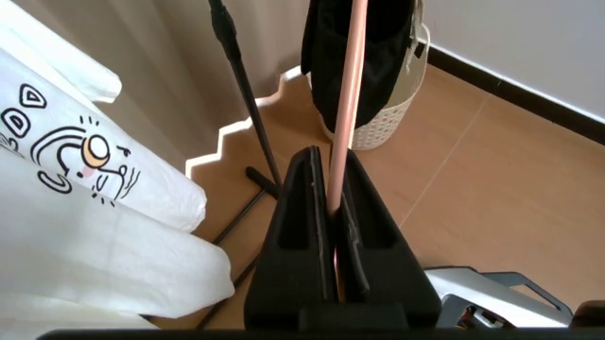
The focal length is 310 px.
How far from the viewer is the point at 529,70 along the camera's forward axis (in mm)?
1183

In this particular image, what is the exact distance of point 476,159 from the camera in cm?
121.7

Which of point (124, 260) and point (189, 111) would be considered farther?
point (189, 111)

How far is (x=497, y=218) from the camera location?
1.105m

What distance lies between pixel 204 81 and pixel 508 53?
3.779 ft

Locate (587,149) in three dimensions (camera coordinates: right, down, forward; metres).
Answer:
(1.127, -0.073, 1.191)

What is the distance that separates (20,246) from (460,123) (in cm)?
141.0

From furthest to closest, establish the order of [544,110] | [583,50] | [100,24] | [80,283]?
[544,110] → [583,50] → [100,24] → [80,283]

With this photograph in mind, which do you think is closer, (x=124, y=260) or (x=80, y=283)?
(x=80, y=283)

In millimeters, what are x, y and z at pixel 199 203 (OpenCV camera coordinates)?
(-259, 91, 813)

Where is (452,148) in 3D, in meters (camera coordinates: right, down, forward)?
(0.623, -0.082, 1.249)

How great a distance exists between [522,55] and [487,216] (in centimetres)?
63.0

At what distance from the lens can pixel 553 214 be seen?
109.3 centimetres

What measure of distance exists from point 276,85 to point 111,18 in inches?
30.44

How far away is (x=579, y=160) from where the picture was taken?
1.174m

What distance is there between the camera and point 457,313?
74.3 cm

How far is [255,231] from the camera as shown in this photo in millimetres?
1150

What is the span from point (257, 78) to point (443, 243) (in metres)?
0.944

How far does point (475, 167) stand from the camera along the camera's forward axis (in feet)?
3.946

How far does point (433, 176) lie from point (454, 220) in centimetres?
18.6

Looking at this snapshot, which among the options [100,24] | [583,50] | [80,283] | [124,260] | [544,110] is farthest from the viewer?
[544,110]

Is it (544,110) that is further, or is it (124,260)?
(544,110)

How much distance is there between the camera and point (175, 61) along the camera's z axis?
0.899m
